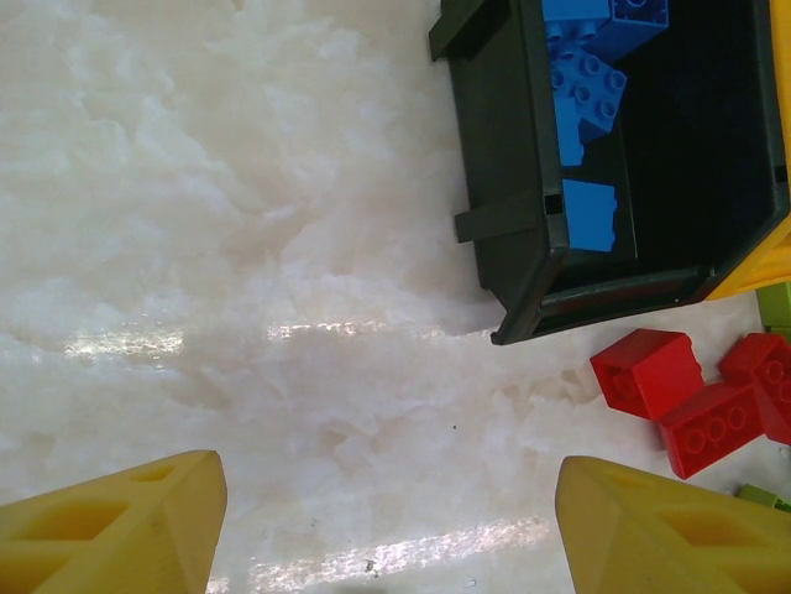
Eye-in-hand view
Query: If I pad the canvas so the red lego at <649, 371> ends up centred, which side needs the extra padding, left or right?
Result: right
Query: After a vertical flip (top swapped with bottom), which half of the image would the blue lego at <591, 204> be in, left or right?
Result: right
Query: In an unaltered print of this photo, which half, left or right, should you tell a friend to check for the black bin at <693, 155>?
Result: right
